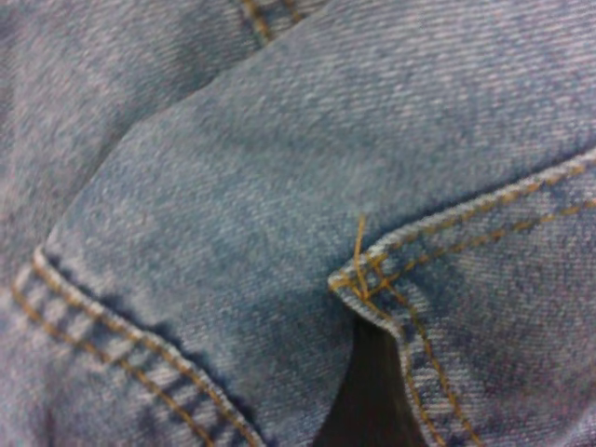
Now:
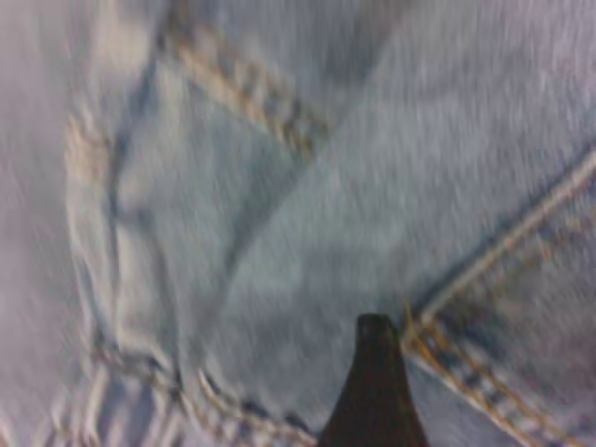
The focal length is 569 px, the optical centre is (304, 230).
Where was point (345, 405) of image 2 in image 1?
on the gripper
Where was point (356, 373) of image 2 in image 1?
on the gripper
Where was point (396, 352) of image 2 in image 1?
on the gripper
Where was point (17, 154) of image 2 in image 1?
out of view
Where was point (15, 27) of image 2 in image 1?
out of view
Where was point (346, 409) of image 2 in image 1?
on the gripper
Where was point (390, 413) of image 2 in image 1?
on the gripper
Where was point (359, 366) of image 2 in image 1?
on the gripper
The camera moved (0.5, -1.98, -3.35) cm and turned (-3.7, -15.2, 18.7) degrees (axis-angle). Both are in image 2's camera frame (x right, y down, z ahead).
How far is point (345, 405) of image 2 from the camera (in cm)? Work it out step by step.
In image 1: it moves with the camera, so can't triangulate
Depth by eye ≈ 9.2 cm
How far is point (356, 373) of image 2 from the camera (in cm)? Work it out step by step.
In image 1: it moves with the camera, so can't triangulate
Depth by eye ≈ 10.1 cm
